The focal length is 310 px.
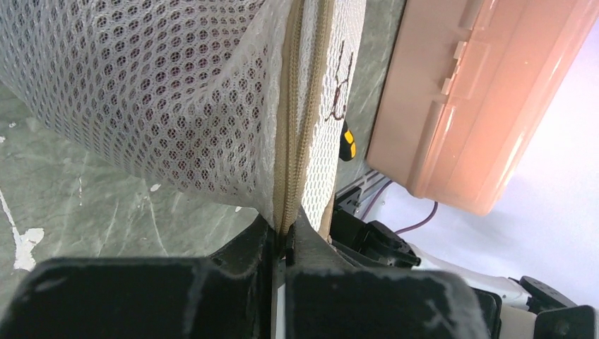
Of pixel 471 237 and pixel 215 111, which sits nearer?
pixel 215 111

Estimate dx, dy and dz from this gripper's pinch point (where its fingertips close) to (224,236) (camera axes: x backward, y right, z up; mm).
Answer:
(-181, -74, -53)

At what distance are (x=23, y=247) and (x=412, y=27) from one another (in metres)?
0.48

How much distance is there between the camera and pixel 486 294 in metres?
0.19

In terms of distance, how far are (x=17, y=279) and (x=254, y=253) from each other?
0.20 metres

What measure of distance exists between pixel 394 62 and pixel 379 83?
0.121ft

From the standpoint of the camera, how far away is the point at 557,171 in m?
0.53

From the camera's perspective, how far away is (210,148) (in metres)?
0.11

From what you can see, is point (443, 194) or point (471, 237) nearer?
point (443, 194)

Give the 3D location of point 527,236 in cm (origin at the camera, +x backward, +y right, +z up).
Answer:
(-59.5, 45.1, -12.8)

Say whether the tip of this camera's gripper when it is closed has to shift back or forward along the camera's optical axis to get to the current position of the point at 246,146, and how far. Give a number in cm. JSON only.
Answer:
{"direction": "back", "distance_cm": 4.4}

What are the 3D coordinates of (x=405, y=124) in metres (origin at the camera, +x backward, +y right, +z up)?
(-0.467, 0.164, 0.072)

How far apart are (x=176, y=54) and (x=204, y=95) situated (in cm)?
2.0

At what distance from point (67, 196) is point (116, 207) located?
3.4 cm

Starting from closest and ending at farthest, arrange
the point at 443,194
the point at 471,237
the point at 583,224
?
the point at 443,194, the point at 583,224, the point at 471,237

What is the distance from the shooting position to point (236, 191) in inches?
4.45

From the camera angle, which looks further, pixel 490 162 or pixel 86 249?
pixel 490 162

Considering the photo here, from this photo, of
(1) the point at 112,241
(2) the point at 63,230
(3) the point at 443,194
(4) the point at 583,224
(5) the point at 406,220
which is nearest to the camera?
(2) the point at 63,230

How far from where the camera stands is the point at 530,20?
343 millimetres

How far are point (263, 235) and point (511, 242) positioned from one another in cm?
69.7

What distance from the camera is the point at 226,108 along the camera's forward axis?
0.345ft

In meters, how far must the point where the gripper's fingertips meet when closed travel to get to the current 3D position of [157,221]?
0.15

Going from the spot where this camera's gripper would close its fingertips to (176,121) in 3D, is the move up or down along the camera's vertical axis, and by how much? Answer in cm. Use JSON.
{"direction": "up", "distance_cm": 3.5}

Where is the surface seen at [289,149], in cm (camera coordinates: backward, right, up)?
(-10.0, -0.3, 0.7)

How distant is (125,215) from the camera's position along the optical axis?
22.7cm

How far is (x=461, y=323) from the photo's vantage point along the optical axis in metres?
0.03

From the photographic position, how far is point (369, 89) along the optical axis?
1.499ft
